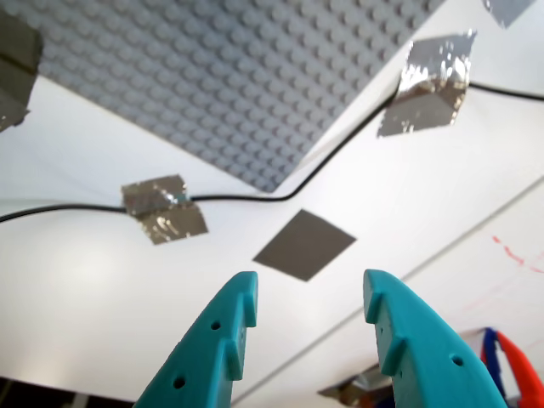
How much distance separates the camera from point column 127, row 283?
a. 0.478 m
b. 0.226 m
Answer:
b
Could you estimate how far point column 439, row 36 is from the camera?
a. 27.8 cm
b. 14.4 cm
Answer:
b
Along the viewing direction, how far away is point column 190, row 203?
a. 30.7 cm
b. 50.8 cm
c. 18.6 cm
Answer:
c
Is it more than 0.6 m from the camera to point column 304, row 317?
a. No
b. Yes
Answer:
a
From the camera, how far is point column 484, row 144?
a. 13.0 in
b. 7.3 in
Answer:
b
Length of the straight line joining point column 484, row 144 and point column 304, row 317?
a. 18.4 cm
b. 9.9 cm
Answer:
a
